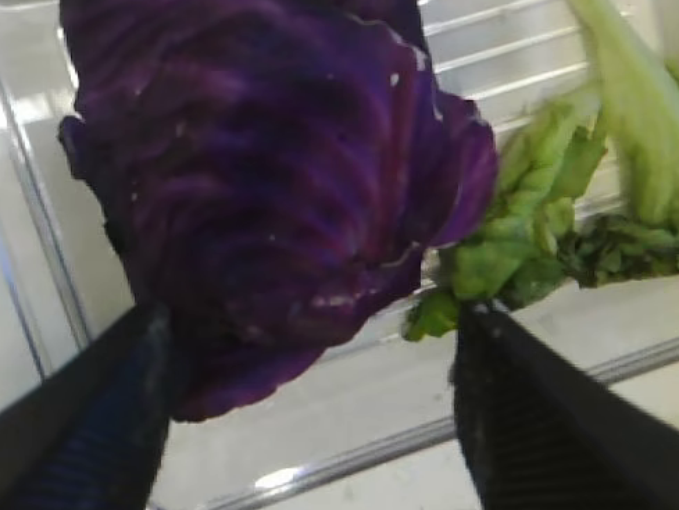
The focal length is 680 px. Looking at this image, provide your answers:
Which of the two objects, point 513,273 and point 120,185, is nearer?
point 120,185

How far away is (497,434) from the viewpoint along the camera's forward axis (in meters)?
0.104

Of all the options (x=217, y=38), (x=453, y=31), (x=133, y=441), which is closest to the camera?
(x=133, y=441)

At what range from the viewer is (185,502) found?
0.215 meters

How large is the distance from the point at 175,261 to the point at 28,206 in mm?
54

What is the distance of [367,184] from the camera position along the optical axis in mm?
170

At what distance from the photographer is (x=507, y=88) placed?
201 millimetres

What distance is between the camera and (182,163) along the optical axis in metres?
0.158

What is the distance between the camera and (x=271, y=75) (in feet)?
0.511

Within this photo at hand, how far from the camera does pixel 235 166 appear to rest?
0.160 metres

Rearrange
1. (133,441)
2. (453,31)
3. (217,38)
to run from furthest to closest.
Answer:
(453,31)
(217,38)
(133,441)

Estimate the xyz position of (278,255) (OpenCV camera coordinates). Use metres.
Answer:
(-0.015, 0.000, 0.170)

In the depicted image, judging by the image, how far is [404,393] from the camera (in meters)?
0.220

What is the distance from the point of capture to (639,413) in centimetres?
8.4

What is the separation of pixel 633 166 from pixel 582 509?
153 mm

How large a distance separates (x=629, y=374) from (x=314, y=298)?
118mm

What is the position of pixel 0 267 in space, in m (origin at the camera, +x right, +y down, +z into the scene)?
(-0.096, 0.004, 0.190)

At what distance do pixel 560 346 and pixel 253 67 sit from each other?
0.447 ft

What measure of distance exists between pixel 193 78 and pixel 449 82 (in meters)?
0.080

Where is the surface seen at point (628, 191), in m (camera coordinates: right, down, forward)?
(0.088, -0.020, 0.211)

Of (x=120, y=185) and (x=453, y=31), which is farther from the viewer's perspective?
(x=453, y=31)

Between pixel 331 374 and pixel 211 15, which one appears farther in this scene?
pixel 331 374

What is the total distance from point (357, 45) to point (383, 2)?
0.014m
